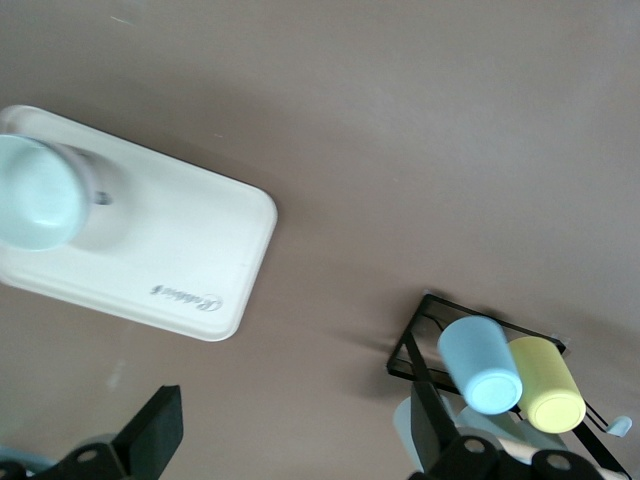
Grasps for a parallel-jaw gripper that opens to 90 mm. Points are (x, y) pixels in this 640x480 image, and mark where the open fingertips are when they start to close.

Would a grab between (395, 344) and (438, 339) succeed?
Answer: No

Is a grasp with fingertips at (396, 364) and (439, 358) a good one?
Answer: Yes

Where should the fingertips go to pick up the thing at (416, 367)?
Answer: [[402, 367], [433, 364]]

